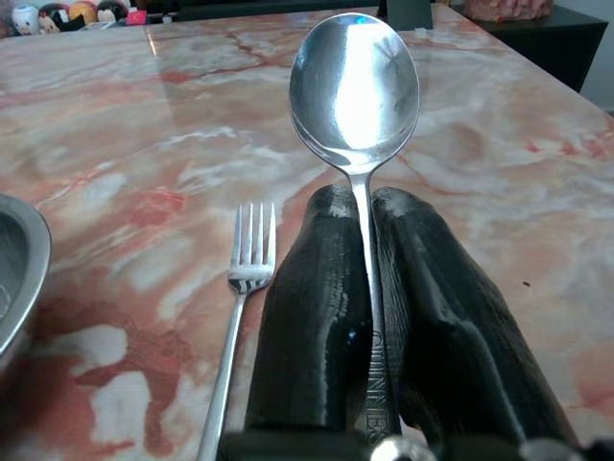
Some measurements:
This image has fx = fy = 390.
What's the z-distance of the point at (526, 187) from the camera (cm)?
22.9 cm
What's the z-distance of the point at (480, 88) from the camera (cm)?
36.3 cm
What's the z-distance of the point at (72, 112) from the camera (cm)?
37.9 cm
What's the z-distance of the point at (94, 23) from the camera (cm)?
147.4 cm
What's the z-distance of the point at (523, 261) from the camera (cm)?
18.0 cm
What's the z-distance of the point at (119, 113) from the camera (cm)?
36.8 cm
